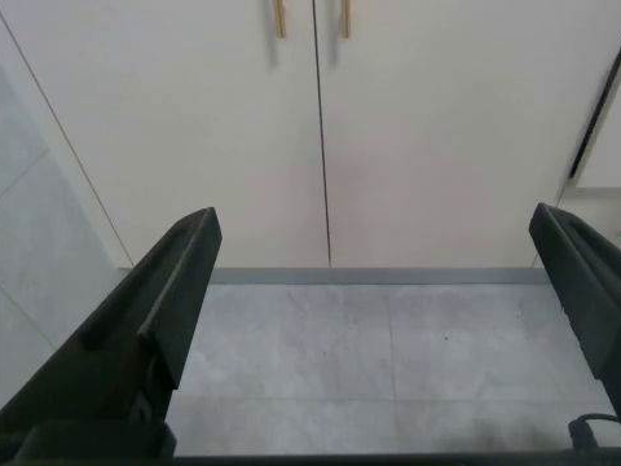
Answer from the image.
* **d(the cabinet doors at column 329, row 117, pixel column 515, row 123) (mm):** 294
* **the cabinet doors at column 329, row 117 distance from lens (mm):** 654
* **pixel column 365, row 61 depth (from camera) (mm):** 590
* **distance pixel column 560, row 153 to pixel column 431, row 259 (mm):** 317
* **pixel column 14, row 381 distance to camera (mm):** 640
